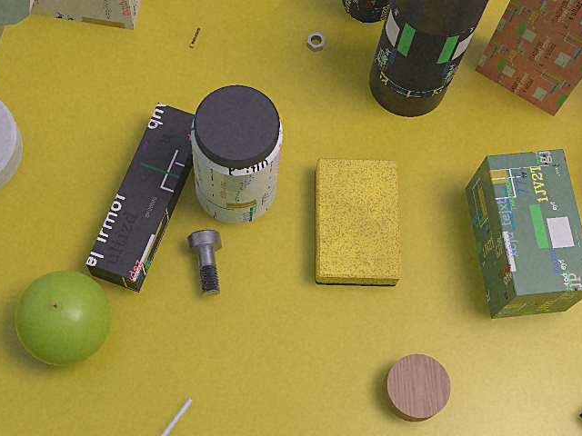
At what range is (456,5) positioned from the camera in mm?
725

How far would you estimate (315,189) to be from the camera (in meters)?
0.868

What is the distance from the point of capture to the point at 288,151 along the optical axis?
0.883 meters

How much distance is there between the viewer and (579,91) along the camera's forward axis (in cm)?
92.4

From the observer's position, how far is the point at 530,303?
799mm

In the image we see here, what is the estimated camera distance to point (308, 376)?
0.812 meters

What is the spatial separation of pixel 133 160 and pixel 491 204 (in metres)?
0.317

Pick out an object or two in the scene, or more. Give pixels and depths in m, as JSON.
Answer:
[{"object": "sponge", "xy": [356, 222], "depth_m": 0.832}, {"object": "box", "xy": [528, 234], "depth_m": 0.785}, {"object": "cylinder", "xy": [416, 388], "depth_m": 0.788}]

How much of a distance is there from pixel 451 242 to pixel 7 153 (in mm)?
411

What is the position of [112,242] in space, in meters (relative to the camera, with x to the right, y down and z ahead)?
(-0.155, 0.021, 0.804)

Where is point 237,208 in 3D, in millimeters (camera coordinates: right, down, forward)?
(-46, -8, 811)

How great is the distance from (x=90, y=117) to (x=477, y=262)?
0.387 meters

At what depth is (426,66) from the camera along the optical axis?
31.92 inches

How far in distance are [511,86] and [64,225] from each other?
447 millimetres

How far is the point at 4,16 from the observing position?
0.528m

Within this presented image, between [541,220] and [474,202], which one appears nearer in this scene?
[541,220]
